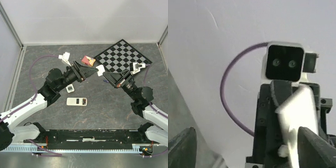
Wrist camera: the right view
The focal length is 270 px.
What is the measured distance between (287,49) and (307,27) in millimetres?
406

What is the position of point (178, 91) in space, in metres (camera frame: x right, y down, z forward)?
(-0.202, 0.020, 0.740)

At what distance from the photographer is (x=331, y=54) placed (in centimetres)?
68.4

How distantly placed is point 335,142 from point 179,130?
444 mm

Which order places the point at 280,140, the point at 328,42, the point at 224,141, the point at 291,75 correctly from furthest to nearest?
the point at 224,141
the point at 328,42
the point at 291,75
the point at 280,140

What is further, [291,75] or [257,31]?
[257,31]

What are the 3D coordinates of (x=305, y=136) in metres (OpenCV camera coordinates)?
(0.025, 0.025, 0.125)

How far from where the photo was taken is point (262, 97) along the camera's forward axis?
11.00 inches

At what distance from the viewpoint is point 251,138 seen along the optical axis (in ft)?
2.588

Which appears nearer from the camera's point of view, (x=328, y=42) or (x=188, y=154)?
(x=188, y=154)

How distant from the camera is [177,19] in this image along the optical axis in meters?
0.737

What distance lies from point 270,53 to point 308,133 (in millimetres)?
184

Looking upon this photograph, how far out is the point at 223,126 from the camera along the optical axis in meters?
0.777

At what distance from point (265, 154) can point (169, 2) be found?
614mm

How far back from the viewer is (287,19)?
0.687 m

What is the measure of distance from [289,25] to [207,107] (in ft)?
1.053

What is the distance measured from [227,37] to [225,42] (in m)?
0.016

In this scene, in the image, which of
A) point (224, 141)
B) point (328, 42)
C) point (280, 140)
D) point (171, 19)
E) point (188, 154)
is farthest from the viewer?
point (224, 141)

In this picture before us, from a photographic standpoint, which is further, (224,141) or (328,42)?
(224,141)

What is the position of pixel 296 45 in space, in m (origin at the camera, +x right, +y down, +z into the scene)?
(0.049, -0.042, 0.302)

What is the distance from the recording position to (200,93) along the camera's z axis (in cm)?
76.9

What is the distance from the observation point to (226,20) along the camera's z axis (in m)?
0.716

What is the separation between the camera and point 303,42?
69.1cm
